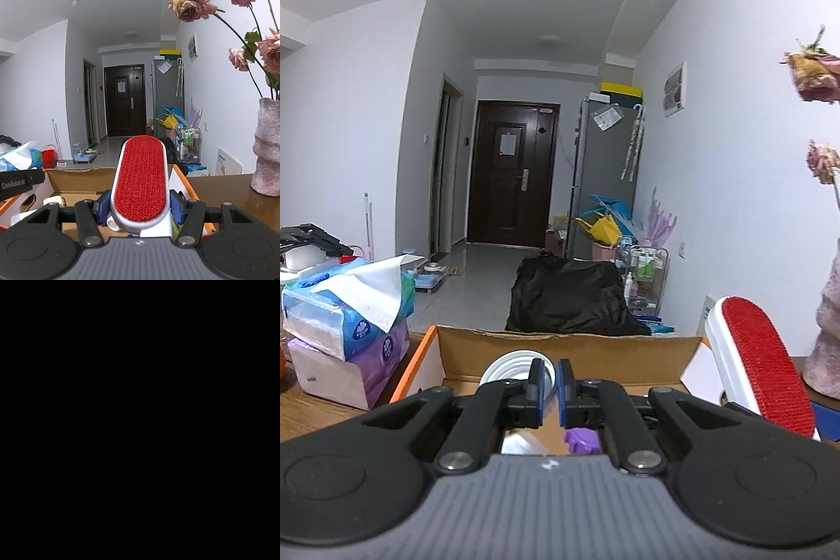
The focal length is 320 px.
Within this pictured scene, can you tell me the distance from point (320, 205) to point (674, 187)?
2.809 m

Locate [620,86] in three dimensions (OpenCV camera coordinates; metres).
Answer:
(0.585, -1.858, 2.661)

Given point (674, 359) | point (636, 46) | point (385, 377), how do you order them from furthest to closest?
point (636, 46) > point (674, 359) > point (385, 377)

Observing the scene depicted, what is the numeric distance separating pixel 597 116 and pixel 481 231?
2592mm

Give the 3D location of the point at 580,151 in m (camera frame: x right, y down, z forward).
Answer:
(0.183, -1.123, 2.682)

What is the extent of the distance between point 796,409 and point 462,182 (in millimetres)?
4480

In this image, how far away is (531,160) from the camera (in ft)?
14.249

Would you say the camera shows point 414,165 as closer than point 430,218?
Yes

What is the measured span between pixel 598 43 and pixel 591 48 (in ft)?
0.636

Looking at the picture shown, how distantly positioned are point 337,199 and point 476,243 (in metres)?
2.456

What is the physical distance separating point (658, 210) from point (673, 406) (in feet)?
7.302

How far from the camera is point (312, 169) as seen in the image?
2.088 m

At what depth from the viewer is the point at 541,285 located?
141.3 centimetres

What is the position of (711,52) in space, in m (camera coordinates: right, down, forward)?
(0.818, -1.219, 1.261)

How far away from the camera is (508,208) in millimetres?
4513

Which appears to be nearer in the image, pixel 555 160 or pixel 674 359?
pixel 674 359

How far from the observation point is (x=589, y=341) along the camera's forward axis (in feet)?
1.133

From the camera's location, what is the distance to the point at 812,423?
0.132m

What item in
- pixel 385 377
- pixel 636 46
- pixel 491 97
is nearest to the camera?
pixel 385 377

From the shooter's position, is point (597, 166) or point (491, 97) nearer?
point (597, 166)

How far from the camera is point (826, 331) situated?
36.4 cm

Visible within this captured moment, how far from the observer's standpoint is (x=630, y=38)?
2496mm

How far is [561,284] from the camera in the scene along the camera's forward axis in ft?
4.702
